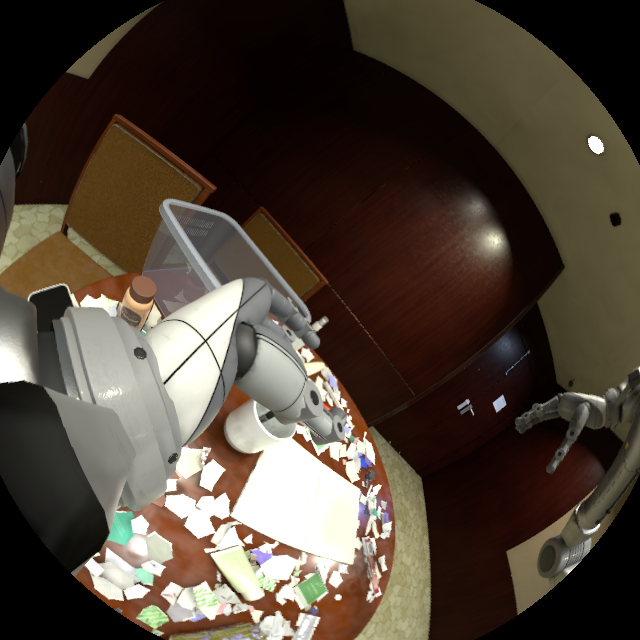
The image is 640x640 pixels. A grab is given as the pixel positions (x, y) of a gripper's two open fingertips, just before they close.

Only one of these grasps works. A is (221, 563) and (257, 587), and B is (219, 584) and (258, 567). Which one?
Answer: B

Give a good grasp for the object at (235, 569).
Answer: [[217, 580], [255, 564]]

